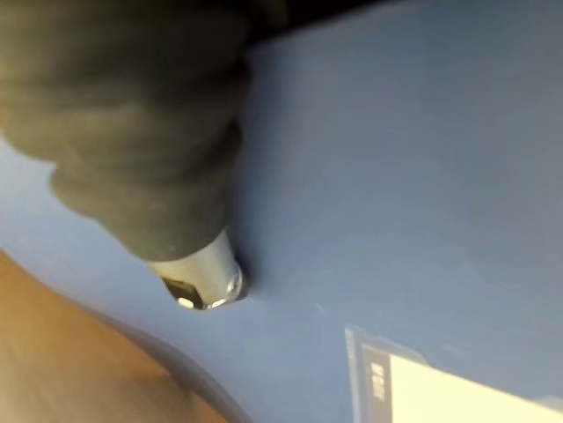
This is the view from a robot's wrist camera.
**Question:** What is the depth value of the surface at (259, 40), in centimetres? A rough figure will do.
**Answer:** 9

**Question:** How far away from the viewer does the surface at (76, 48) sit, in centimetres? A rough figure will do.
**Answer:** 7

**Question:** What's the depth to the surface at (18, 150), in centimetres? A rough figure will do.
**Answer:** 8

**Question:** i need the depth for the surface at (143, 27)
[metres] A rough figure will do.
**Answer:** 0.06

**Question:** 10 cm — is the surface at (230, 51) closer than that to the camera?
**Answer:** yes

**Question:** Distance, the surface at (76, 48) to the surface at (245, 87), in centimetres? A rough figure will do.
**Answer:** 5

